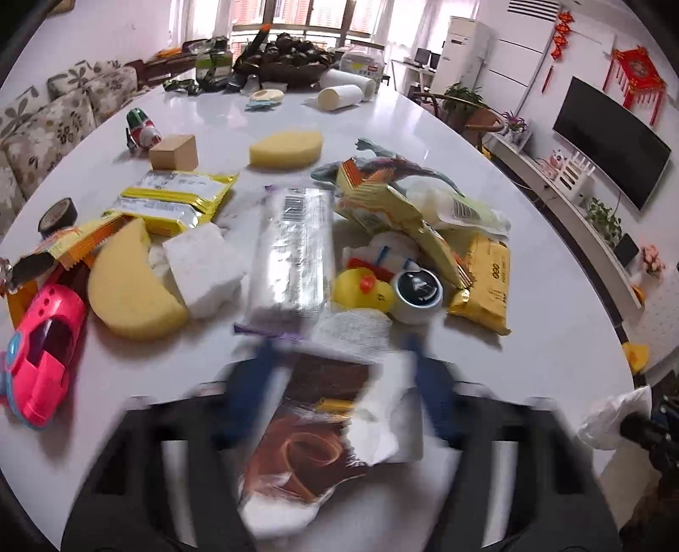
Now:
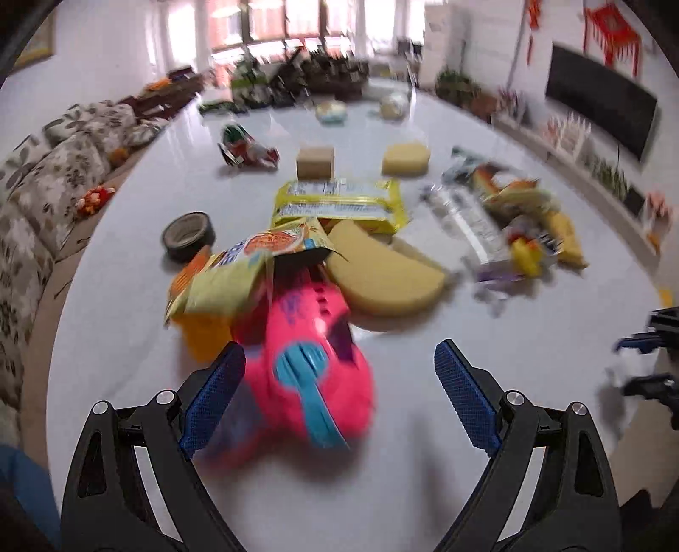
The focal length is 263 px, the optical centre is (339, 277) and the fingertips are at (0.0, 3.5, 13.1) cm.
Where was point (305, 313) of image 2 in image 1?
[34, 308]
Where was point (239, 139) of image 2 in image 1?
[136, 125]
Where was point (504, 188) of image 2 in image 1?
[358, 186]
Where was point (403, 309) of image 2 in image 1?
[123, 329]
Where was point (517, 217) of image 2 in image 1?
[379, 234]
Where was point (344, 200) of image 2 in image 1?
[163, 195]
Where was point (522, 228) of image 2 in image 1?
[379, 252]
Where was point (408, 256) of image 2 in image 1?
[156, 271]
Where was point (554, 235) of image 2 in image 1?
[442, 274]
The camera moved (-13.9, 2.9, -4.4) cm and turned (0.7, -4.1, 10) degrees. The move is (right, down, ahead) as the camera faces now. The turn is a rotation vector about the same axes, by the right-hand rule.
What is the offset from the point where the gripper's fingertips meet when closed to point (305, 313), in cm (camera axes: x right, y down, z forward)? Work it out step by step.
Same point in image 1: (34, 308)
Lens distortion: too large to triangulate
Estimated depth: about 12.1 cm
Right of the camera = (x - centre x) * depth / focal length = (305 - 339) * 12.1 / 263 = -1.6 cm
Down from the camera = (y - centre y) * depth / focal length = (313 - 277) * 12.1 / 263 = 1.7 cm
Offset = (right, down, depth) - fingertips = (-1.6, 1.7, 12.1) - (0.0, 3.5, 13.1) = (-1.6, -1.8, -1.0) cm
Between the fingers? no
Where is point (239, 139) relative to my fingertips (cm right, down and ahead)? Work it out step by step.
Same point in image 1: (136, 125)
Lens distortion: too large to triangulate
Estimated depth: about 26.6 cm
Right of the camera: about -12.1 cm
Down from the camera: about -16.4 cm
Offset = (right, down, depth) - fingertips = (-12.1, -16.4, 26.6) - (0.0, 3.5, 13.1) = (-12.1, -19.9, 13.5) cm
Between the fingers? no
